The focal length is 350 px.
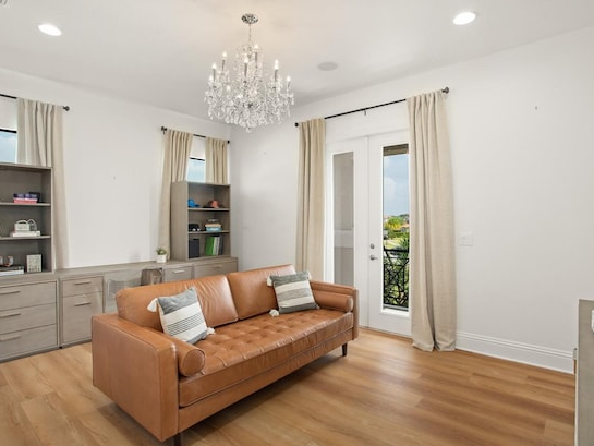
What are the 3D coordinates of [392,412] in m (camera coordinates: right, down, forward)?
(0.68, 1.35, 2.47)

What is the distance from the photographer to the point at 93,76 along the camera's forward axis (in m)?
3.92

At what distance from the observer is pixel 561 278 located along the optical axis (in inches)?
123

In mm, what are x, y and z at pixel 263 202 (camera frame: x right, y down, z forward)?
(-539, -327, 5506)

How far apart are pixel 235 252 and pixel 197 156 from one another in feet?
5.59

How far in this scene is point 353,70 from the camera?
151 inches

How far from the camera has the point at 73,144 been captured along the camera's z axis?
4.23 metres

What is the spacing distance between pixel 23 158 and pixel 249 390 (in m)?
3.56

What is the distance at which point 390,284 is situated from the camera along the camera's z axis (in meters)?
4.28

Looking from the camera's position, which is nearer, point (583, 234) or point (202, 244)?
point (583, 234)

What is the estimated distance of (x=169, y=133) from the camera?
509cm

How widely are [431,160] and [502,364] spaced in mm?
2103

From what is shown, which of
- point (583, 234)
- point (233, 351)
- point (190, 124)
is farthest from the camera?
point (190, 124)

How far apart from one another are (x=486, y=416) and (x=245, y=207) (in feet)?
14.1

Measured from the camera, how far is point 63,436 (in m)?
2.18

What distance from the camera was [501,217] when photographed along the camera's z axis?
11.2 feet

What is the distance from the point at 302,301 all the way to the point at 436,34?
9.03ft

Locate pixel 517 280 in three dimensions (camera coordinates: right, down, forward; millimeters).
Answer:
(2102, 553, 3349)

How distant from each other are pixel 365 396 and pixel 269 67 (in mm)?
3289

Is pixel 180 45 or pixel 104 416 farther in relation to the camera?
pixel 180 45

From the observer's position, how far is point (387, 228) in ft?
13.9

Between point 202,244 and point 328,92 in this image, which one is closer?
point 328,92

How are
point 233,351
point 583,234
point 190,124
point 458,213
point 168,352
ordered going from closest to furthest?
point 168,352 < point 233,351 < point 583,234 < point 458,213 < point 190,124
